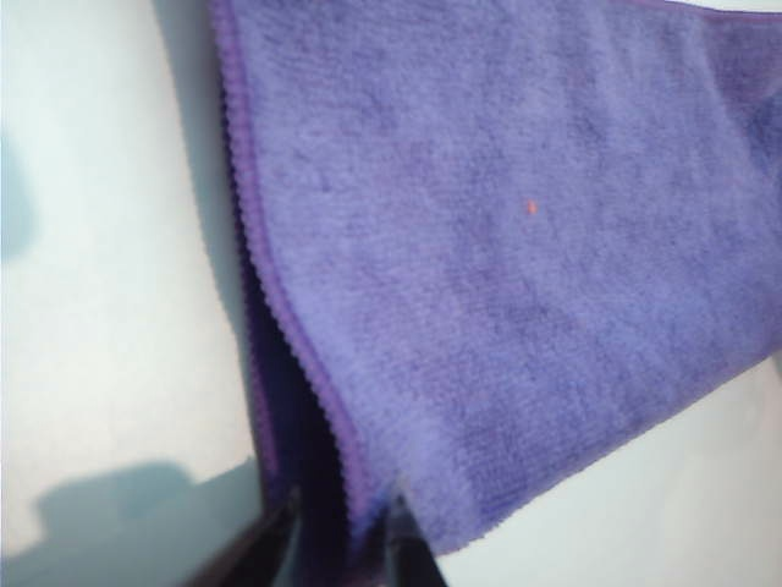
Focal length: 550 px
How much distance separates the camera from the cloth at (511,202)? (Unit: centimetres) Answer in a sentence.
That's 15.4cm.
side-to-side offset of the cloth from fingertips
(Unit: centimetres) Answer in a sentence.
It comes to 3.9cm to the right.
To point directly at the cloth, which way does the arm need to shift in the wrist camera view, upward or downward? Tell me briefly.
Direction: up.
